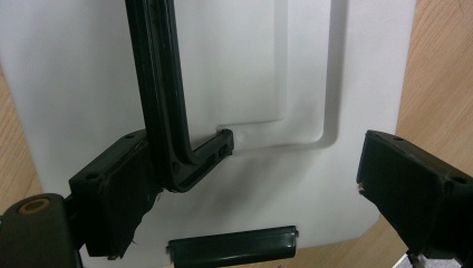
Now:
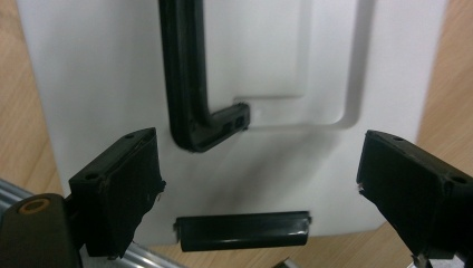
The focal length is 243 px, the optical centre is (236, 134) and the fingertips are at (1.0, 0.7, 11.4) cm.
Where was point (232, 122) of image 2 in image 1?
[215, 153]
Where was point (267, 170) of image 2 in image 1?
[253, 190]
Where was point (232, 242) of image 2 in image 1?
[224, 260]
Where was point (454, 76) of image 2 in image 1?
[425, 88]
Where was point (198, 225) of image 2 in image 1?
[190, 245]
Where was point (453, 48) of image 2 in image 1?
[423, 62]
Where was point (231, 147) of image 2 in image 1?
[217, 173]
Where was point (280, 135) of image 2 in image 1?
[265, 156]
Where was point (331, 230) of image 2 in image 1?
[317, 242]
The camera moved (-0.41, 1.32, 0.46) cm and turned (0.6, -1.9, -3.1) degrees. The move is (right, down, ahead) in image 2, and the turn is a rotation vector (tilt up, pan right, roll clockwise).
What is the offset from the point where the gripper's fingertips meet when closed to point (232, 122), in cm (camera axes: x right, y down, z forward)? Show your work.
Same point in image 1: (215, 153)
Lens distortion: small
Corrected for the turn = (215, 153) rotated by (-0.6, 1.9, 3.1) degrees = (222, 155)
Shift in y = 155 − 122 = 33 px
Pixels from centre = 155 − 134 = 21 px
Depth = (focal length × move down − pixels from centre × move ahead) / shift = (243 × 1.32 − 21 × 0.46) / 33 = (320.76 − 9.66) / 33 = 311.1 / 33 = 9.4 cm
Right of the camera = (x − centre x) × depth / focal length = (232 − 236) × 9.4 / 243 = -0.2 cm
Down from the camera = (y − centre y) × depth / focal length = (122 − 134) × 9.4 / 243 = -0.5 cm
Offset = (right, down, depth) − fingertips = (-0.2, -0.5, 9.4) − (1.0, 0.7, 11.4) = (-1.2, -1.2, -2.0) cm
Between the fingers? maybe
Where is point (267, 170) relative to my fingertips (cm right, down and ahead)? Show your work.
Same point in image 1: (253, 190)
Lens distortion: small
Corrected for the turn = (253, 190) rotated by (-0.6, 1.9, 3.1) degrees = (258, 194)
Shift in y = 194 − 170 = 24 px
Pixels from centre = 194 − 134 = 60 px
Depth = (focal length × move down − pixels from centre × move ahead) / shift = (243 × 1.32 − 60 × 0.46) / 24 = (320.76 − 27.6) / 24 = 293.16 / 24 = 12.2 cm
Right of the camera = (x − centre x) × depth / focal length = (267 − 236) × 12.2 / 243 = 1.6 cm
Down from the camera = (y − centre y) × depth / focal length = (170 − 134) × 12.2 / 243 = 1.8 cm
Offset = (right, down, depth) − fingertips = (1.6, 1.8, 12.2) − (1.0, 0.7, 11.4) = (0.6, 1.1, 0.8) cm
Between the fingers? maybe
